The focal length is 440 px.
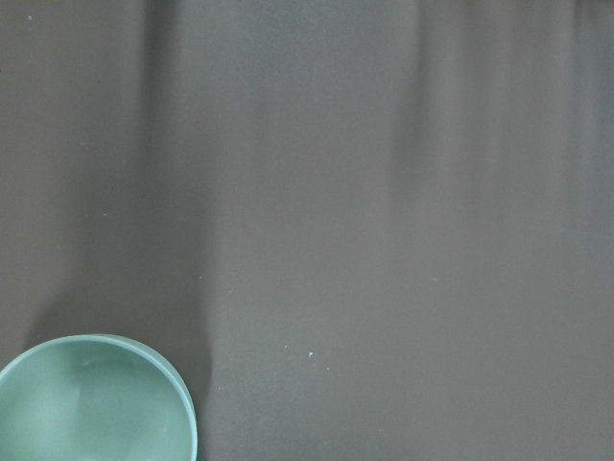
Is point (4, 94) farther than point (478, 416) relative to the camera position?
No

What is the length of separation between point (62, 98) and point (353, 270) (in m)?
0.245

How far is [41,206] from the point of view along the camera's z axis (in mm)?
319

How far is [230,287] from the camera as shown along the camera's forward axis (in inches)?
13.00

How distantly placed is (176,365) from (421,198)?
223 mm

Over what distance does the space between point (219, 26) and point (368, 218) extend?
178 millimetres

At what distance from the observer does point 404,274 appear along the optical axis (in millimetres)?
338

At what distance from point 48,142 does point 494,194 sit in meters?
0.332

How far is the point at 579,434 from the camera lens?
1.152ft

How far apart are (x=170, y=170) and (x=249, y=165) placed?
5.8 cm

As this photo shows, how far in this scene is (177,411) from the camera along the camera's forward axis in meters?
0.320

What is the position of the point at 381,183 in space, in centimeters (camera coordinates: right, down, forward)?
(5.5, -3.4, 33.4)

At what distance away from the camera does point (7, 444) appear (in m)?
0.286

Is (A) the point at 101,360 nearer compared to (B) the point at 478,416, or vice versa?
(A) the point at 101,360

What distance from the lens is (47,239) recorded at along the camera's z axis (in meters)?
0.320

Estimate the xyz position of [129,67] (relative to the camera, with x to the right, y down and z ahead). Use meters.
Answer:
(-0.129, -0.116, 0.319)

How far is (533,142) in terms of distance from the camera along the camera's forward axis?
340mm

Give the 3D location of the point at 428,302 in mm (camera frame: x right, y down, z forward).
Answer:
(92, 56, 340)

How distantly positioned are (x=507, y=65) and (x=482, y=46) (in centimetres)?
2.5

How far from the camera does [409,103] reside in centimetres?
33.3
